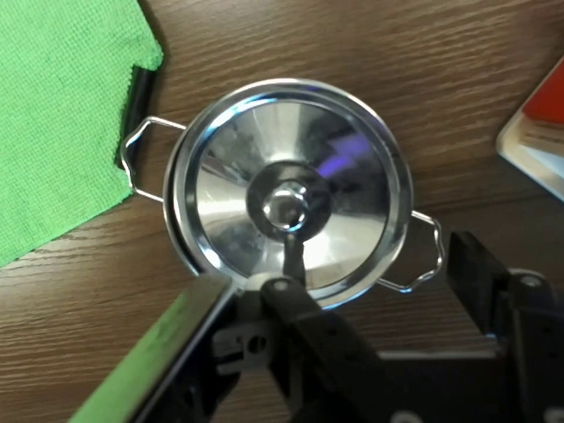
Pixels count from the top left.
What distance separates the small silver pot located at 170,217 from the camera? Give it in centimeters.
The small silver pot located at 170,217 appears at a camera distance of 20.2 cm.
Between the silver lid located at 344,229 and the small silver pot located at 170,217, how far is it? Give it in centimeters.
The straight-line distance between the small silver pot located at 170,217 and the silver lid located at 344,229 is 8.0 cm.
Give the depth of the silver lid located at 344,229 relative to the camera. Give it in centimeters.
From where the picture was taken, the silver lid located at 344,229 is about 19.4 cm away.
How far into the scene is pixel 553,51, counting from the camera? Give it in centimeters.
Pixel 553,51 is at a depth of 17.4 cm.
